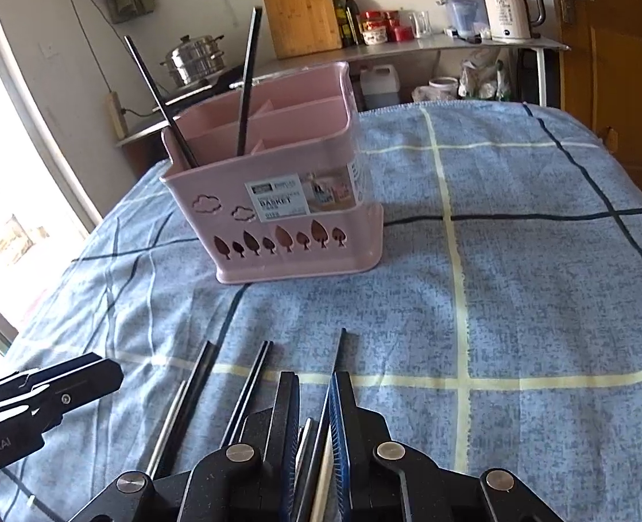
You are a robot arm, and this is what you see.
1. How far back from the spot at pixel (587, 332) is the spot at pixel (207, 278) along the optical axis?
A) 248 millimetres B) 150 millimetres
B
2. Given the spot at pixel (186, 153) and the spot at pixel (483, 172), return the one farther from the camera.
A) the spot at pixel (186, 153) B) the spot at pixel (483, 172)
B
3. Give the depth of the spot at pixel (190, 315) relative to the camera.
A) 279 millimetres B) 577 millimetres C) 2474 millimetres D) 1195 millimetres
A
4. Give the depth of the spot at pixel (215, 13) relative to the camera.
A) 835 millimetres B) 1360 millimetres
B
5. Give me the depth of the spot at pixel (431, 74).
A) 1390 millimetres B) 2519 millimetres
A
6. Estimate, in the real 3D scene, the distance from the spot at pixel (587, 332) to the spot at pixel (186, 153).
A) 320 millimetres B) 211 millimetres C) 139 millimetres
A
